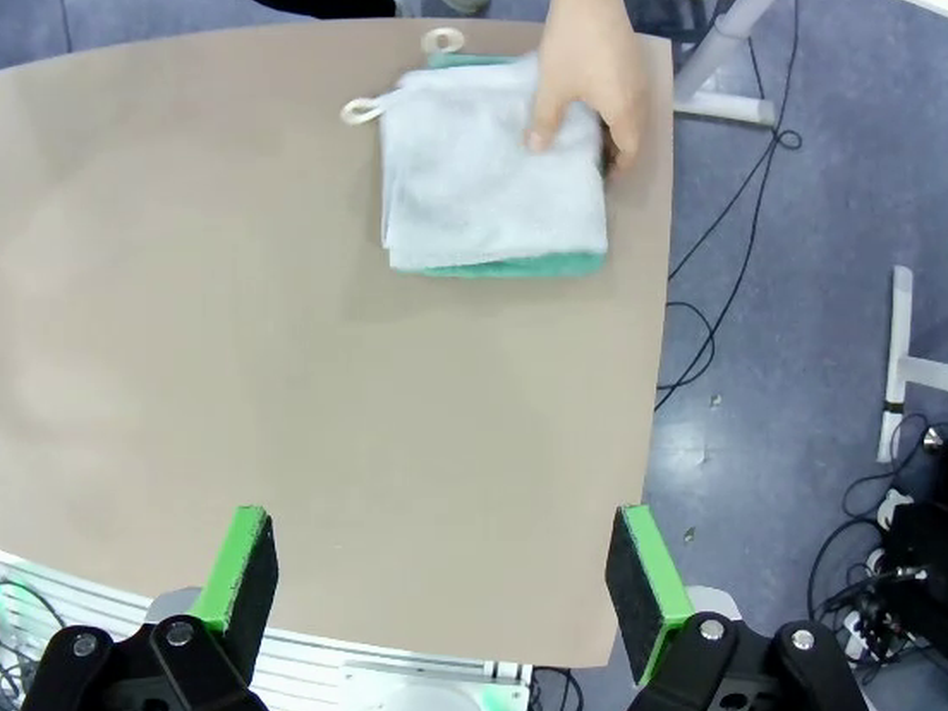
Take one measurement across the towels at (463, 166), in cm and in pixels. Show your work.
Actual size ≈ 17.2 cm
Endpoints: (382, 170), (600, 160)
Size in pixels = √((600 - 382)² + (170 - 160)²) = 218 px
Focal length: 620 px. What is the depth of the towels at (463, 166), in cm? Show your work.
Depth = focal length × actual size / size in pixels = 620 × 17.2 / 218 = 48.9 cm
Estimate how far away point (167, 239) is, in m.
0.56
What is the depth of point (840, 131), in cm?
123.3
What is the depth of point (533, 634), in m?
0.55
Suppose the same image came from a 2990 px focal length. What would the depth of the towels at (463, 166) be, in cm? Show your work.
Depth = focal length × actual size / size in pixels = 2990 × 17.2 / 218 = 235.9 cm
